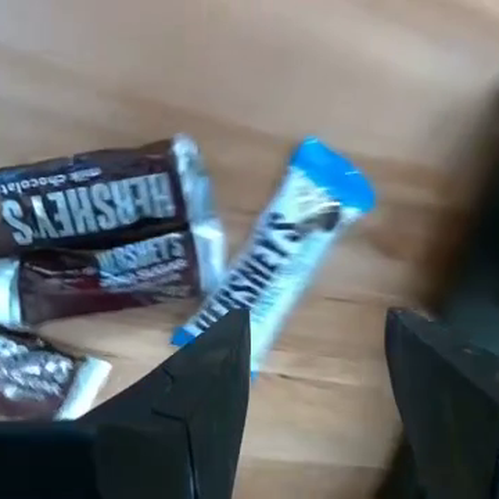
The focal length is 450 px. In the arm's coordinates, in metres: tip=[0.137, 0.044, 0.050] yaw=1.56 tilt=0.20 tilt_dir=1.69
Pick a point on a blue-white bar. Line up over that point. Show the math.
Blue-white bar: pixel (273, 243)
Spot straight below the gripper: (272, 240)
Offset right in the image ≈ 0.000 m
Offset up in the image ≈ -0.001 m
Image right, in the arm's axes = (cos(yaw), sin(yaw)) = (cos(1.56), sin(1.56)) = (0.011, 1.000)
Image up, in the arm's axes = (-sin(yaw), cos(yaw)) = (-1.000, 0.011)
Move = offset right × image right + offset up × image up = 0.000 × (0.011, 1.000) + (-0.001) × (-1.000, 0.011) = (0.001, 0.000) m
Goal = tip + move = (0.137, 0.044) + (0.001, 0.000) = (0.138, 0.044) m
Distance to move = √(0.001² + 0.000²) = 0.001 m
Lined up to begin with (within 0.02 m)? 0.001 < 0.02, so yes
